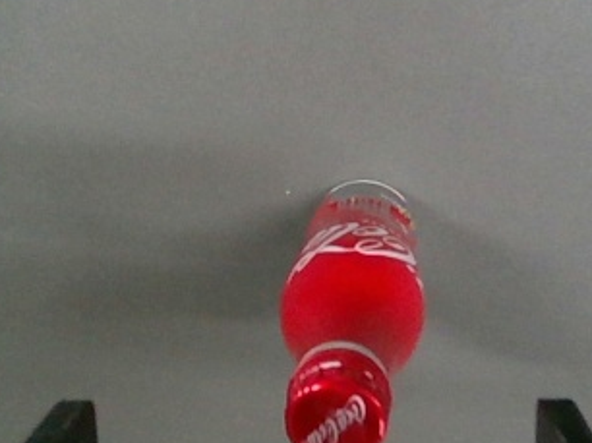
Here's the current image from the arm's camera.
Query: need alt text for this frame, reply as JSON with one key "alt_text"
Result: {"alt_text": "A red Coca-Cola bottle on a plain grey surface, with dark gripper tips at the bottom corners"}
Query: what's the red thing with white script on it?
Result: It's a Coca-Cola bottle.
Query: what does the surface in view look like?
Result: It's a plain, smooth grey surface with soft shadows on it.
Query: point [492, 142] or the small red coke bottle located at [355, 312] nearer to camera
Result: The small red coke bottle located at [355, 312], by the look of it.
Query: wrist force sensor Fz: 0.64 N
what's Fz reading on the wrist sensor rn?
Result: Fz on the wrist force sensor reads 0.64 N.
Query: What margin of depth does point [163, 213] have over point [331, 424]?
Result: 19.0 cm farther.
